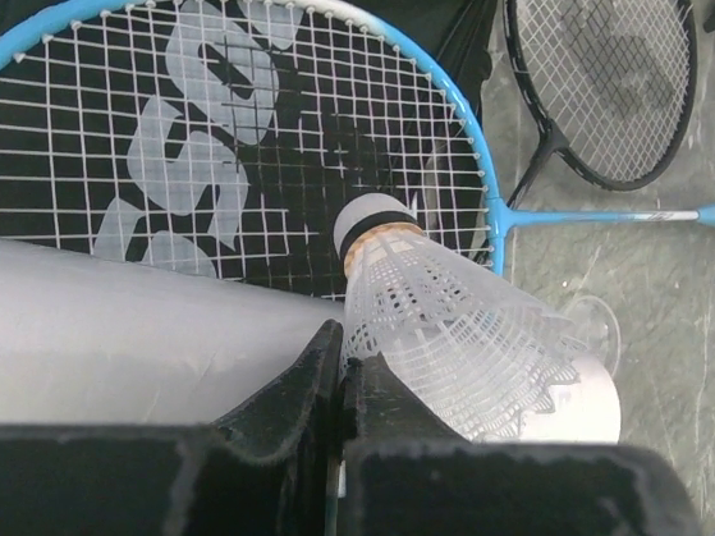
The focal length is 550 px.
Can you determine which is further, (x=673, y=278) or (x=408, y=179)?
(x=673, y=278)

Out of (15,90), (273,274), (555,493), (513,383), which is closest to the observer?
(555,493)

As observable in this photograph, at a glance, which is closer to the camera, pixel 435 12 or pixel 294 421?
pixel 294 421

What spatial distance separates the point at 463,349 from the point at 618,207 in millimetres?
318

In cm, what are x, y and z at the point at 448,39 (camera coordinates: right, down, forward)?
(4.8, -12.0, 28.8)

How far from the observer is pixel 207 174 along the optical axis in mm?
221

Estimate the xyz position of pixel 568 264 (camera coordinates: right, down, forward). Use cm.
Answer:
(14.1, -0.2, 36.5)

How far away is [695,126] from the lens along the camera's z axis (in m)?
0.457

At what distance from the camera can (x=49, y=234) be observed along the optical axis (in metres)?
0.193

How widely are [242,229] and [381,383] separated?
14.1 centimetres

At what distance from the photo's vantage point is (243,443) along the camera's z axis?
7.2cm

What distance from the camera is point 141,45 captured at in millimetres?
209

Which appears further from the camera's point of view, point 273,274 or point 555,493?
point 273,274

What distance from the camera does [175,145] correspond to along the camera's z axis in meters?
0.215

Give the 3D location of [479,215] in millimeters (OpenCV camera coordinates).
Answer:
(65, -28, 291)

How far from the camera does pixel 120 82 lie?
20.5 cm

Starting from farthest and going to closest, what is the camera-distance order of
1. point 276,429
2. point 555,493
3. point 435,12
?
point 435,12 → point 276,429 → point 555,493

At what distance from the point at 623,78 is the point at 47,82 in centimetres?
37.1

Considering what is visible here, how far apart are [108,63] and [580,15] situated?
1.031 feet

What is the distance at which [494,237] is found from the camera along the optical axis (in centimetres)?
29.0

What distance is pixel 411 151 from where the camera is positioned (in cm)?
26.6

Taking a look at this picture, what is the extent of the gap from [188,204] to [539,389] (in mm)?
149

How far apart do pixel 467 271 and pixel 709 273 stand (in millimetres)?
411
